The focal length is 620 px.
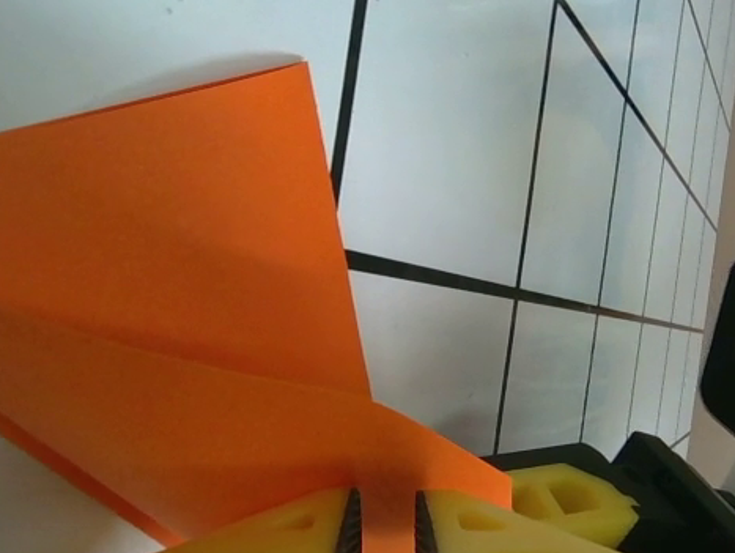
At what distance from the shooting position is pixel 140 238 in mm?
87

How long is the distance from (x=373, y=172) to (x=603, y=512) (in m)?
0.090

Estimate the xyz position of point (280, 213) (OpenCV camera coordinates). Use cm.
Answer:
(-1.5, -1.1, 10.8)

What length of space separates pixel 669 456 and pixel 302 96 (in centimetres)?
13.0

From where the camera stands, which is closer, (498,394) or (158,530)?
(158,530)

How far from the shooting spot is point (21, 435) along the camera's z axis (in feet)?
0.253

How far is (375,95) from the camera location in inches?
5.12

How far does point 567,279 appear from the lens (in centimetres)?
24.3

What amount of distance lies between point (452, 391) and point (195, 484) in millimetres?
104

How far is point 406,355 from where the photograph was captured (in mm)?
150

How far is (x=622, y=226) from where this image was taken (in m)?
0.305

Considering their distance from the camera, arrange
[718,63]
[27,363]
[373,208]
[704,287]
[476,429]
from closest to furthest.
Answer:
[27,363] → [373,208] → [476,429] → [718,63] → [704,287]

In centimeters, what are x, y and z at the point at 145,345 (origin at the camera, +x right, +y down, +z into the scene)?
(-3.2, 1.0, 8.9)

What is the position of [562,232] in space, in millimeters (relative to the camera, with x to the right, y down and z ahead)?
(74, -17, 234)

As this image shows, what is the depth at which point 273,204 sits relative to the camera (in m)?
0.106

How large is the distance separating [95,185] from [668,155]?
1.223 feet

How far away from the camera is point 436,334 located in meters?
0.162

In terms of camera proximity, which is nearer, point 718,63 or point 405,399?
point 405,399

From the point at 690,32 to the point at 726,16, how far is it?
0.521 feet

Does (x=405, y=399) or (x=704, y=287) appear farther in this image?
(x=704, y=287)

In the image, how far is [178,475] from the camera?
0.078m

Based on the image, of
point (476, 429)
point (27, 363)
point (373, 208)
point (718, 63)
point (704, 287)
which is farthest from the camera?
point (704, 287)

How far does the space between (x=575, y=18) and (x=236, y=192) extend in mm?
174
